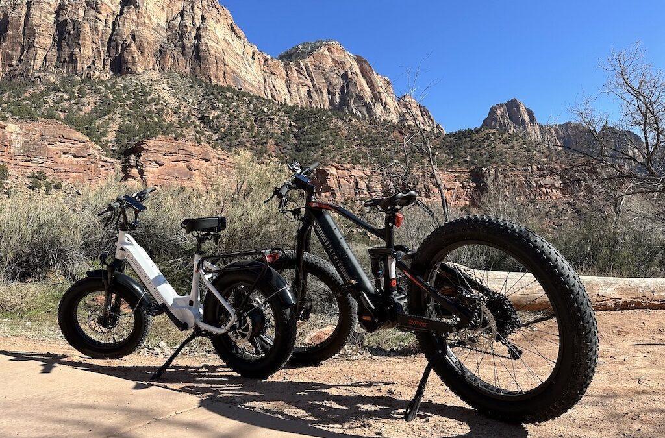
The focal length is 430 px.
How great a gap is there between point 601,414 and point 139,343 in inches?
133

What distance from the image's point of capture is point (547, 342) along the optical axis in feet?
13.7

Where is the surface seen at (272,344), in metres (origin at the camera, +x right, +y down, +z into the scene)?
(-0.44, 0.91, 3.12)

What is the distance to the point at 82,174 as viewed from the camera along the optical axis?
98.5 ft

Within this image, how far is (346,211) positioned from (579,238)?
380 inches

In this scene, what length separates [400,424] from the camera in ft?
7.51

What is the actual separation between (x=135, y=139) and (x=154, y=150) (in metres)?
3.86

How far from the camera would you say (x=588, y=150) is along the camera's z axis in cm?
1338

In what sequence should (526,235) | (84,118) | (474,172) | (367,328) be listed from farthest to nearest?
(474,172)
(84,118)
(367,328)
(526,235)

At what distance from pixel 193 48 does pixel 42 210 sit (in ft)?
235

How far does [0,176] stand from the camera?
23.8 m

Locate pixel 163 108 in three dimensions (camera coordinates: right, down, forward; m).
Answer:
(-16.59, -10.93, 42.41)

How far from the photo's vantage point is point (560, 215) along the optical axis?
22.9 m

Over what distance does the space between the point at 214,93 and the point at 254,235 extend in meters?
45.6

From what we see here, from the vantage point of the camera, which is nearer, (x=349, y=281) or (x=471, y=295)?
(x=471, y=295)

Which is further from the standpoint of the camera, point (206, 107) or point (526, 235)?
point (206, 107)

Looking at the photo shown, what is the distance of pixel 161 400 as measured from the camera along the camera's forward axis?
2.26 m

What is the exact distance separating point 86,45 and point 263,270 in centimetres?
7632

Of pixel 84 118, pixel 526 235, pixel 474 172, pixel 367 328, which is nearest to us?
pixel 526 235

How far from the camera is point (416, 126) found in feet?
44.5

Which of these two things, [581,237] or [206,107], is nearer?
[581,237]

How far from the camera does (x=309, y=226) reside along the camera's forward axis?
3.20 metres

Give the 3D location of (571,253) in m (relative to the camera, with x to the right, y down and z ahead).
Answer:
(5.29, 0.76, 9.55)
